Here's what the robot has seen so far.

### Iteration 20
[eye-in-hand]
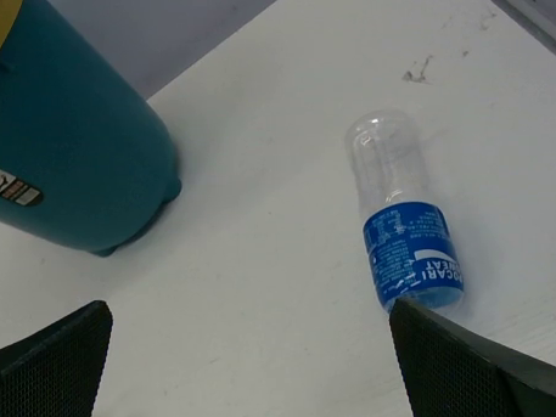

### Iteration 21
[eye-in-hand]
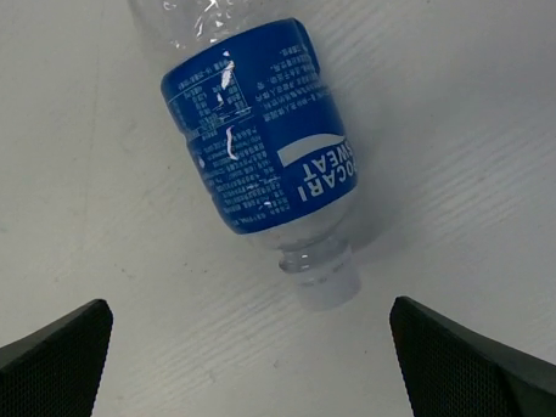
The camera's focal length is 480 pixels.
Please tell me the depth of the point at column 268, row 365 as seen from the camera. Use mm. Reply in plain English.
Somewhere near 264 millimeters.
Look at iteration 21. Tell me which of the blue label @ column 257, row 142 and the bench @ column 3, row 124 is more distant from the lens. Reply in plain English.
The bench is farther.
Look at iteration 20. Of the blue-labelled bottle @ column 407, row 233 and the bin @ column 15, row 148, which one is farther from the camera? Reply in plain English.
The bin sits farther back.
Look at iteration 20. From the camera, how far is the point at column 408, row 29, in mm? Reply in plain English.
The camera is 522 millimeters from the point at column 408, row 29.
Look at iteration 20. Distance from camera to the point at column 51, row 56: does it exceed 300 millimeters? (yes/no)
Yes
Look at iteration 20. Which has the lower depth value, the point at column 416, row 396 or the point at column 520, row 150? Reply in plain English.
The nearer one is the point at column 416, row 396.
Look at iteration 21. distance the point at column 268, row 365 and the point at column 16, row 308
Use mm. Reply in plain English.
Somewhere around 159 millimeters.
